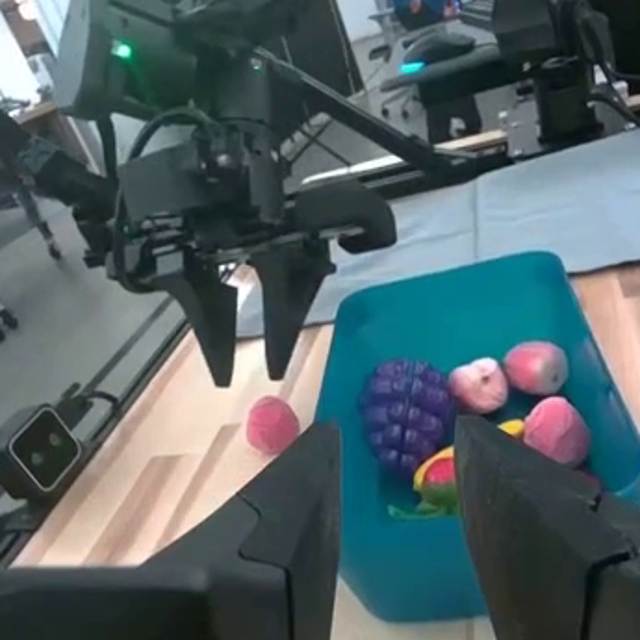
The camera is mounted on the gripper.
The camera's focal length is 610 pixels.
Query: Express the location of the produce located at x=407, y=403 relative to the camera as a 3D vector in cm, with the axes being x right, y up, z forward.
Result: (3.3, -3.4, 30.5)
